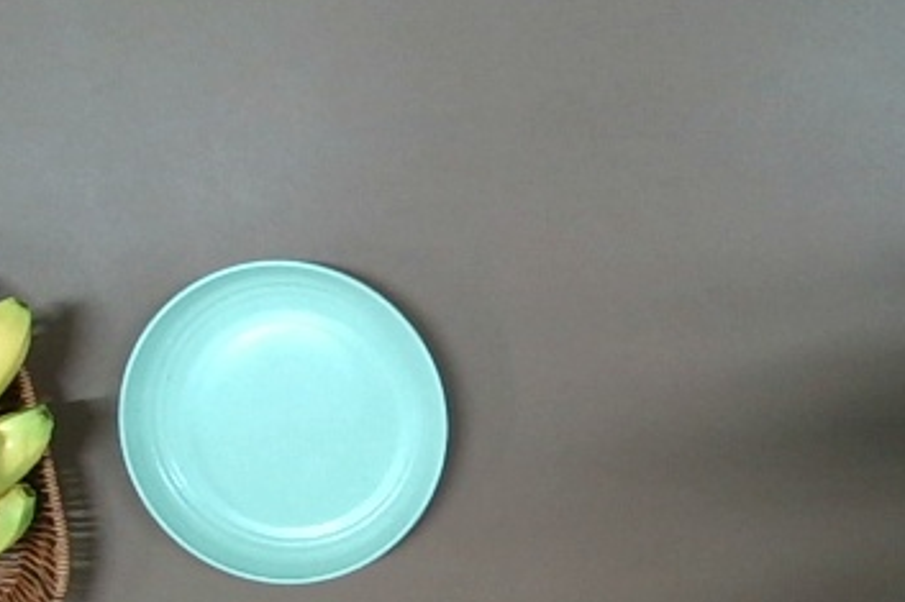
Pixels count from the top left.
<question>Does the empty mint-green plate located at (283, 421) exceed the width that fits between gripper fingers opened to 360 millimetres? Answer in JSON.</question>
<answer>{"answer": false}</answer>
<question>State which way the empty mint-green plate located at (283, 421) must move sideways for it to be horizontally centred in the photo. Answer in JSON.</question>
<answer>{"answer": "right"}</answer>
